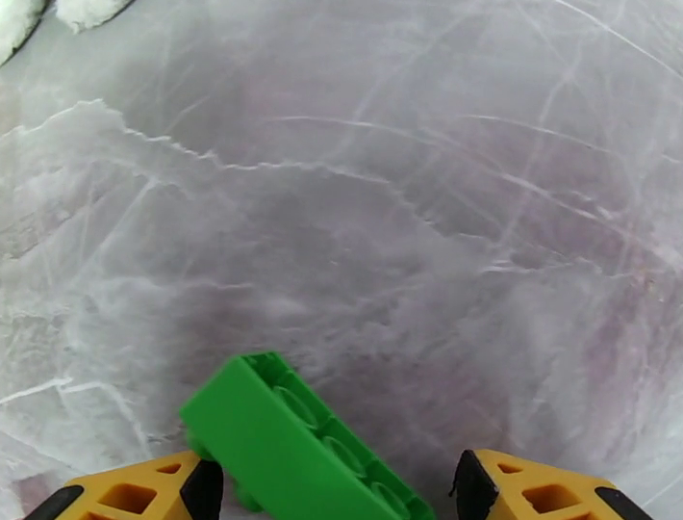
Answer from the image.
Between point <399, 46> and point <643, 335>, the greater distance from the camera belongs to point <399, 46>.
As the crow flies, point <374, 305> to point <651, 228> is 9.8 cm.
Point <463, 154> has a depth from the camera of 11.1 cm.
